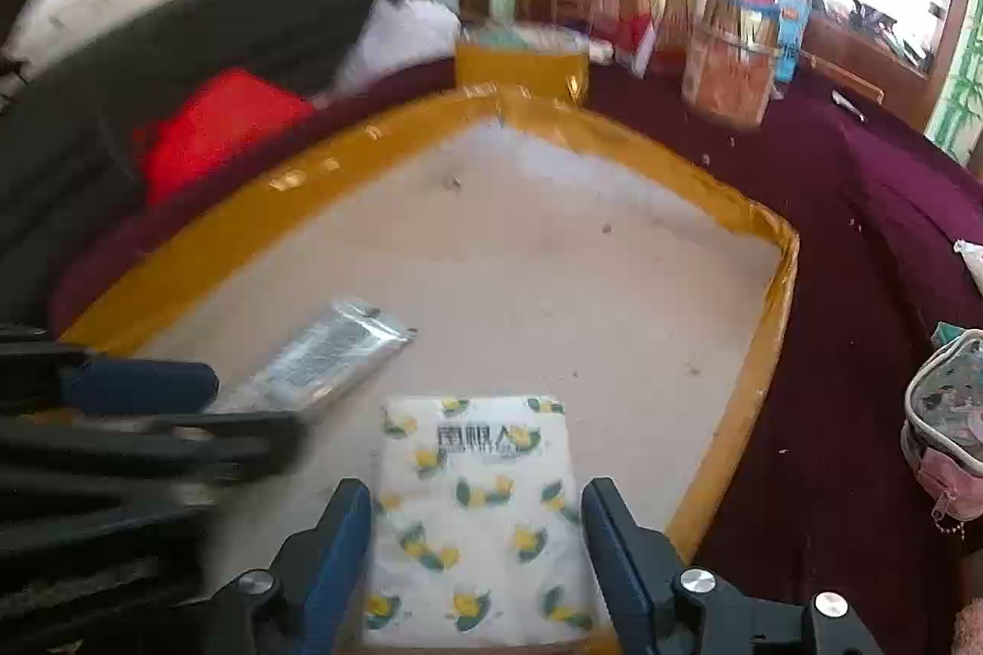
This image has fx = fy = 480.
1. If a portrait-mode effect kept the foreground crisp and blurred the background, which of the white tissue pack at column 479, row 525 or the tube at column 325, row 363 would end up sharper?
the white tissue pack
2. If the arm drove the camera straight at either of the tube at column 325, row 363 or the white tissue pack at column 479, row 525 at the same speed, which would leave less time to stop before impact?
the white tissue pack
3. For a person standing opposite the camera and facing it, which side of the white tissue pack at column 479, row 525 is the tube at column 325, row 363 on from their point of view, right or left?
right
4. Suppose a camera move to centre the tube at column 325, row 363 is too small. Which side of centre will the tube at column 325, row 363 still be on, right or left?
left
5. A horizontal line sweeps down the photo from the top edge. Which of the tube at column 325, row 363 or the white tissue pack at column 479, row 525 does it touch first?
the tube
